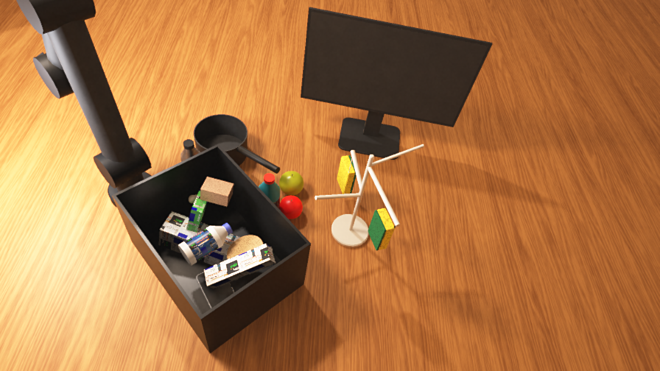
> Give the depth of the sponge seen at (345,176) relative to the camera. (Unit: m) Tell me briefly.
Estimated at 1.31 metres.
> Which one is more distant from the lens: the box seen at (216,191) or the monitor seen at (387,75)? Answer in a sentence.
I think the monitor.
> Let me know the depth of the surface at (280,258). (Unit: m) Tell me briefly.
1.27 metres, roughly.
> Straight-line distance, the monitor seen at (387,75) to the sponge seen at (345,176)? (Unit: m) Tell me briefly.
Roughly 0.36 metres in a straight line.
> Distance of the surface at (191,235) from camera < 2 metres?
yes
> Measure the box seen at (216,191) to the surface at (124,221), straight line. (Unit: m) Tell me briefly.
Straight line: 0.24 metres.
> Distance of the surface at (124,221) from the lens? (Unit: m) Tell me briefly.
1.14 metres.
> Camera distance of the surface at (420,110)? (Unit: m) Answer in a sentence.
It's about 1.49 metres away.
